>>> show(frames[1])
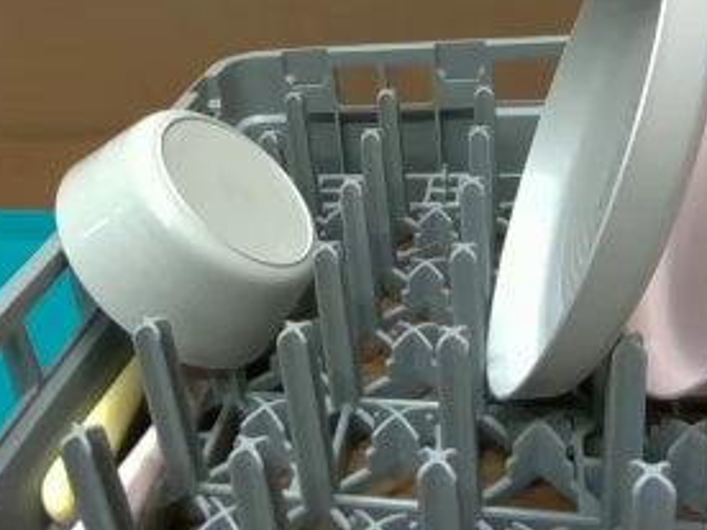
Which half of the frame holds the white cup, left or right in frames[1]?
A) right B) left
B
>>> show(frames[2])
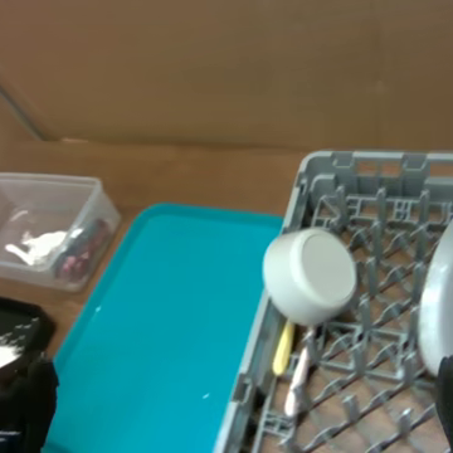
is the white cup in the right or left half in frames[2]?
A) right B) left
A
